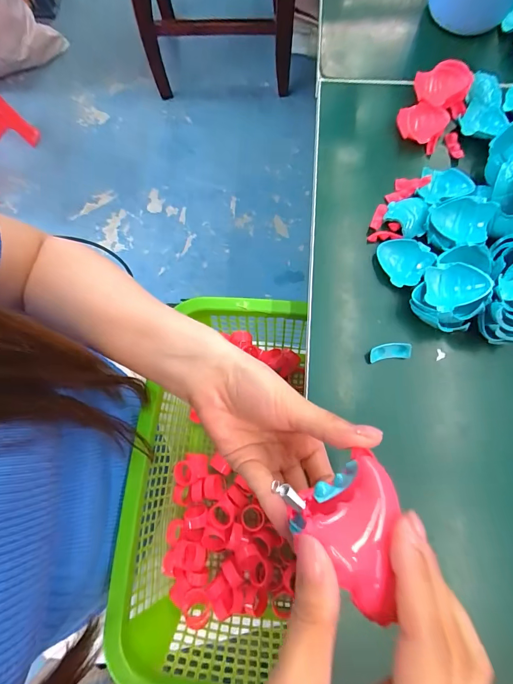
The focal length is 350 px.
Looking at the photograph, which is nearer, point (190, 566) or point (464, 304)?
point (464, 304)

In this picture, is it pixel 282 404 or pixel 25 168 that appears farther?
pixel 25 168

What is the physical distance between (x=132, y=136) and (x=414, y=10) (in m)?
1.142

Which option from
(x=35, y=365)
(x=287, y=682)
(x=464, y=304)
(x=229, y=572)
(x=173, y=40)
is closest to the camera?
(x=287, y=682)

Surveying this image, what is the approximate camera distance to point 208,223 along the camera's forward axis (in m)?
1.153

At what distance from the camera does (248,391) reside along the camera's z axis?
214 mm

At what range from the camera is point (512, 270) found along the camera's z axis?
0.264 m

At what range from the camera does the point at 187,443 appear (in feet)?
1.333

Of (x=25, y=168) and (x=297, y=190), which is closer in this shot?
(x=297, y=190)

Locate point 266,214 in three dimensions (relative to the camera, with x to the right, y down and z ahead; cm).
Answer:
(3.2, -43.2, 116.7)

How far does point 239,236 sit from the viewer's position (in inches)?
45.44

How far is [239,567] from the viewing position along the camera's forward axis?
1.175 feet

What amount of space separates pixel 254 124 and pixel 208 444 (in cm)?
123.3

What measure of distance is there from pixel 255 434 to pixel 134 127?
1.441m

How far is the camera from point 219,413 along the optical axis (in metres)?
0.228

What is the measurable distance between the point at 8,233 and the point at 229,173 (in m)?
1.055

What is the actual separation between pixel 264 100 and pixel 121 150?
0.572m

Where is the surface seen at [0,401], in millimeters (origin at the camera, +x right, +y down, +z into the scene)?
(-122, 28, 165)

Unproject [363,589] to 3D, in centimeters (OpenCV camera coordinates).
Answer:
(4.6, 10.6, 15.0)

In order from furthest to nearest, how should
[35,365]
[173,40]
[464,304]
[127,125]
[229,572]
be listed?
[127,125] → [173,40] → [229,572] → [464,304] → [35,365]

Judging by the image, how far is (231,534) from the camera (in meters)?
0.361

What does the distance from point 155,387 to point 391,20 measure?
21.95 inches

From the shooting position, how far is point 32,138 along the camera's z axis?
1.252 m
